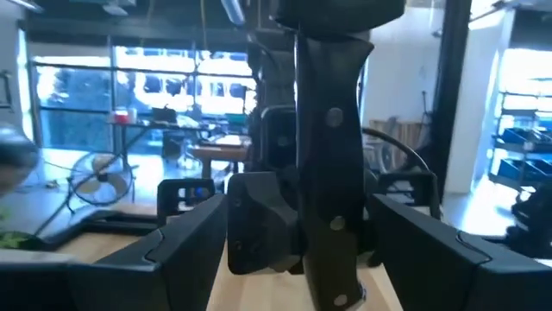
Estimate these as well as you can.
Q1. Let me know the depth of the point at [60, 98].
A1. Maybe 148.4 in.

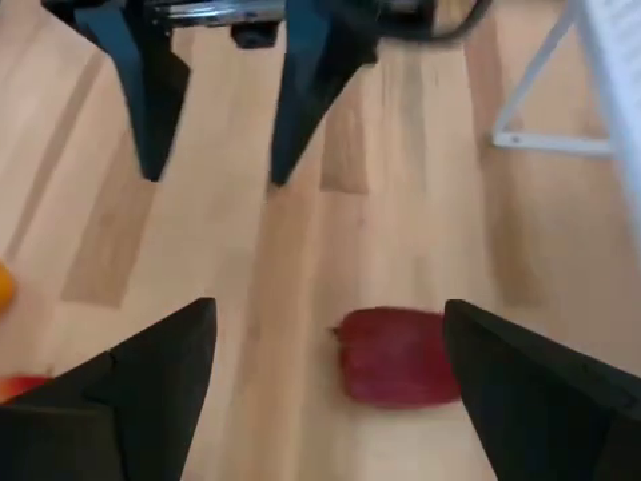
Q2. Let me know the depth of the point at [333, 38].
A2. Maybe 7.0 in.

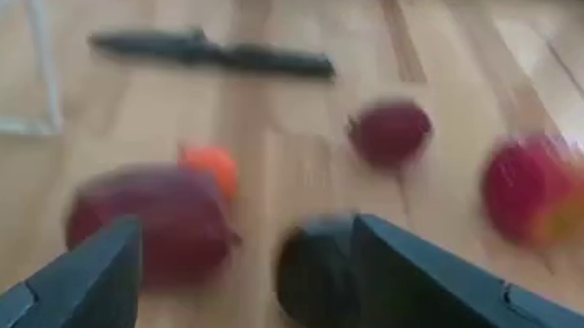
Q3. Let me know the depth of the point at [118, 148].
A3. Maybe 13.7 in.

